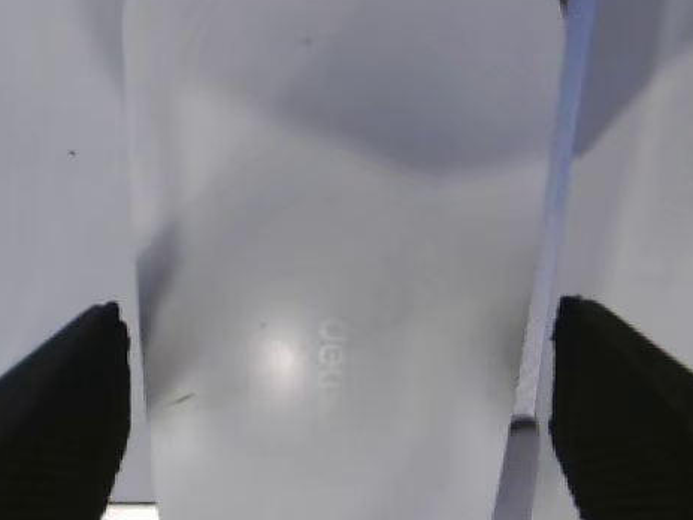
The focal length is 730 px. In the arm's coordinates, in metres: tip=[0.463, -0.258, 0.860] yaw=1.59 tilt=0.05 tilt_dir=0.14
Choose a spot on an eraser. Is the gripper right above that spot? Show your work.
Eraser: pixel (342, 236)
Going straight down, the gripper lands at: (338, 347)
Offset right in the picture ~ 0.000 m
Offset up in the picture ~ 0.023 m
Picture right, in the arm's axes = (cos(yaw), sin(yaw)) = (cos(1.59), sin(1.59)) = (-0.019, 1.000)
Picture up, in the arm's axes = (-sin(yaw), cos(yaw)) = (-1.000, -0.019)
Move = offset right * picture right + offset up * picture up = 0.000 * (-0.019, 1.000) + 0.023 * (-1.000, -0.019) = (-0.023, 0.000) m
New position = tip + move = (0.463, -0.258) + (-0.023, 0.000) = (0.440, -0.258) m
Length of the move = sqrt((-0.023)**2 + 0.000**2) = 0.023 m
Lined up (within 0.02 m)? 0.023 >= 0.02, so no
